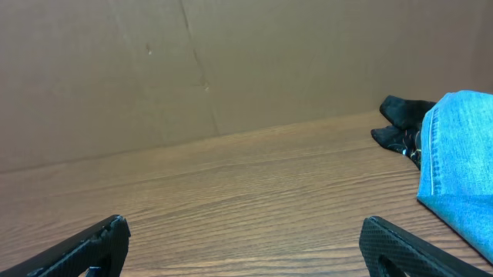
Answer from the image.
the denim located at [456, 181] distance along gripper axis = 191 mm
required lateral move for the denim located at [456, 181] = Right
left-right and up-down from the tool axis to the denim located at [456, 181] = Right: 266 mm / down: 109 mm
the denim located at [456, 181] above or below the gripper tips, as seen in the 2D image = Above
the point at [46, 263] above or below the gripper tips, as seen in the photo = Below
